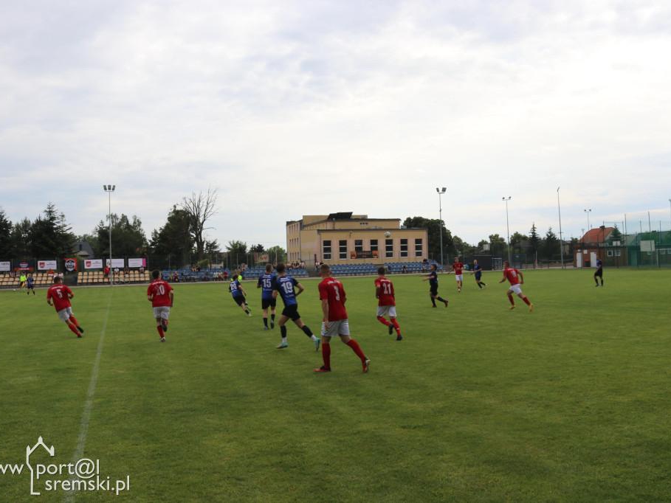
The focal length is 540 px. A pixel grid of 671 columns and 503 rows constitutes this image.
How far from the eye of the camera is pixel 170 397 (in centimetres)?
845

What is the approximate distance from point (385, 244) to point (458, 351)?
214 ft

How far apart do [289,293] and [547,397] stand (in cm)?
733

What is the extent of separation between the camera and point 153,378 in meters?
9.89

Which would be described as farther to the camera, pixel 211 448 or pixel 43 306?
pixel 43 306

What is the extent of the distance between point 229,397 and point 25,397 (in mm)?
3258

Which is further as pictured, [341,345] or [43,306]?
[43,306]

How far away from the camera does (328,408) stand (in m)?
7.55

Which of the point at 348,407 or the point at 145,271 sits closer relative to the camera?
the point at 348,407

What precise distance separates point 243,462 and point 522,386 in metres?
4.76

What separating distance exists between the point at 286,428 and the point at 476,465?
2.42m

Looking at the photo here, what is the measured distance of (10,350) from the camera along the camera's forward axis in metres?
13.6

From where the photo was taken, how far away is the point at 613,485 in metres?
4.77

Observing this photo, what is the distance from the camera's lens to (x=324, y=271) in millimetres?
10156

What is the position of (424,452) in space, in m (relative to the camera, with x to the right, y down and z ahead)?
(0.94, 2.13, 5.72)

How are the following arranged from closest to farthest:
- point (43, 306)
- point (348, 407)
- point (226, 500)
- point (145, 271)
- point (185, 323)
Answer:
point (226, 500)
point (348, 407)
point (185, 323)
point (43, 306)
point (145, 271)

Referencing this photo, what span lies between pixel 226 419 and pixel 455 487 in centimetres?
341

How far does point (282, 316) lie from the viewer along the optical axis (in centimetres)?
1352

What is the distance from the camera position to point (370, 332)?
15628 millimetres

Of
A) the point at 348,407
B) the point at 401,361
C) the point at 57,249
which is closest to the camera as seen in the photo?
the point at 348,407

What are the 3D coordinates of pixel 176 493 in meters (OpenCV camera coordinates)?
(-1.44, 2.18, 4.93)

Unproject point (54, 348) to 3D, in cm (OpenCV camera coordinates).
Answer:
(-704, 244, 1381)

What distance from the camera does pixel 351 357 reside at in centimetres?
1164
